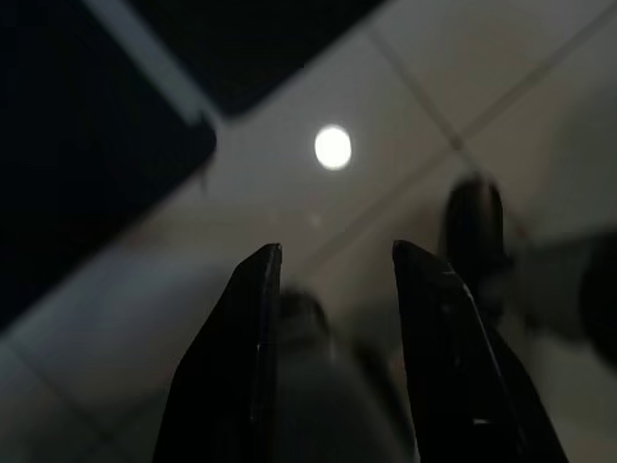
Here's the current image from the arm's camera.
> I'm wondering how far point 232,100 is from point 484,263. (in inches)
~14.4 inches
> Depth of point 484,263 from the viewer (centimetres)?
~64.8 centimetres
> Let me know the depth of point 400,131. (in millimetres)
~650 millimetres
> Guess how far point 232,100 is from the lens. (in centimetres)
~62.1 centimetres
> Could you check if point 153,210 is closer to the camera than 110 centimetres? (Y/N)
Y
